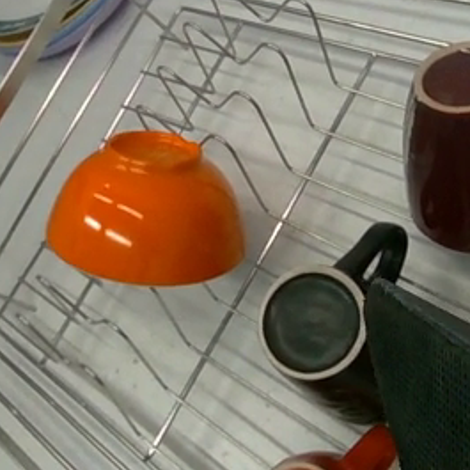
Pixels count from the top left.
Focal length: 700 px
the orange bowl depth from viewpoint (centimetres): 36.0
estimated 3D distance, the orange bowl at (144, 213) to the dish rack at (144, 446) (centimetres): 16.3
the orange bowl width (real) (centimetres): 10.3
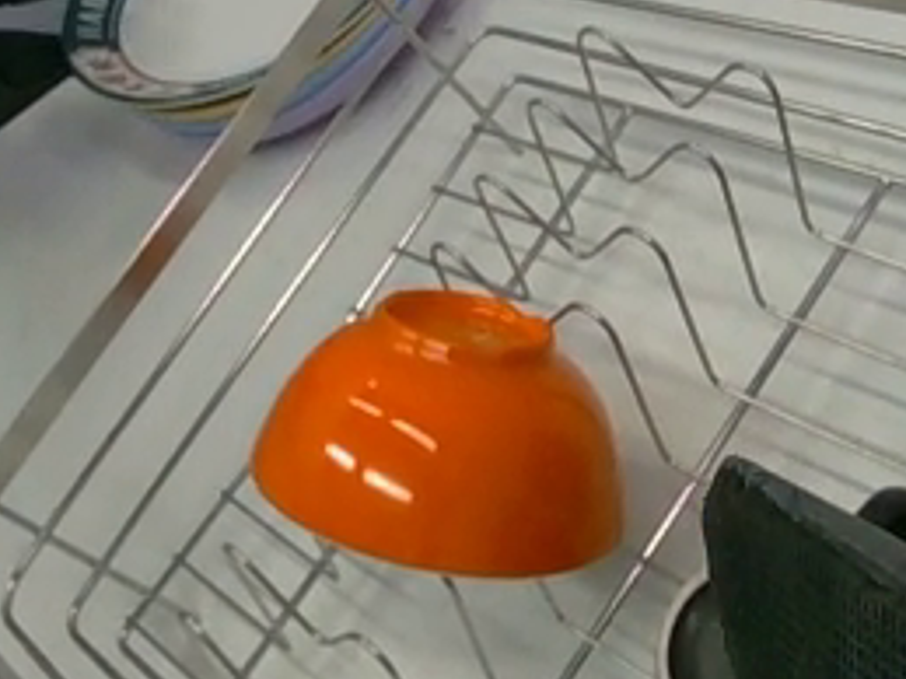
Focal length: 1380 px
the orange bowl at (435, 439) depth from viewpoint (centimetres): 38.2
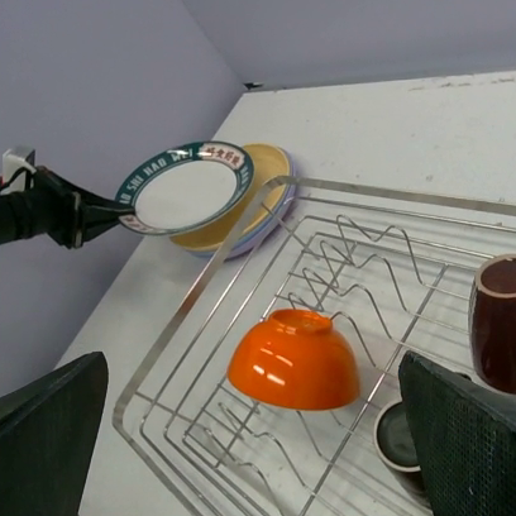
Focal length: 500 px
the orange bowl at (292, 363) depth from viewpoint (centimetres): 38.9
